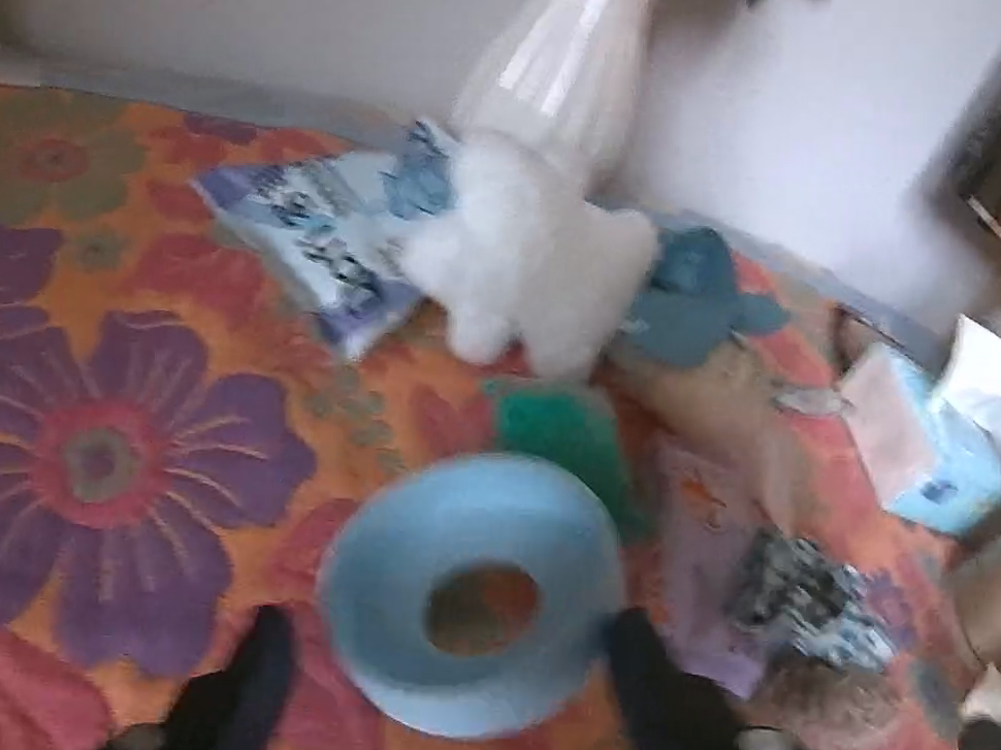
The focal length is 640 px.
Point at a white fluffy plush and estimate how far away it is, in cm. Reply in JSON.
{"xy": [524, 260], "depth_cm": 19.4}
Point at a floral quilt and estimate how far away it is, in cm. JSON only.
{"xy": [2, 442], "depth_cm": 14.3}
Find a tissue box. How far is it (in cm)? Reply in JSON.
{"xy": [937, 469], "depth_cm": 25.0}
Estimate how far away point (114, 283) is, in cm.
19.1
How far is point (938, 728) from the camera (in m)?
0.201
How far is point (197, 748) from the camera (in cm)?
7.4
